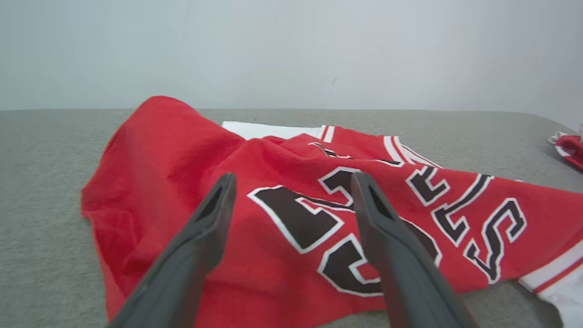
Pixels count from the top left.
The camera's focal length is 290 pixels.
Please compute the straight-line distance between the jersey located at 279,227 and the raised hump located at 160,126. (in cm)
9.0 cm
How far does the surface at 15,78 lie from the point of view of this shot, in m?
0.425 m
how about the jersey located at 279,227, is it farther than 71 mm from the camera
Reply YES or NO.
YES
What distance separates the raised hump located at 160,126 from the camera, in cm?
16.4 cm
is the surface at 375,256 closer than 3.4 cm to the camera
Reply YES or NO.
NO
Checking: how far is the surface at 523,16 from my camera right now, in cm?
59.8 cm
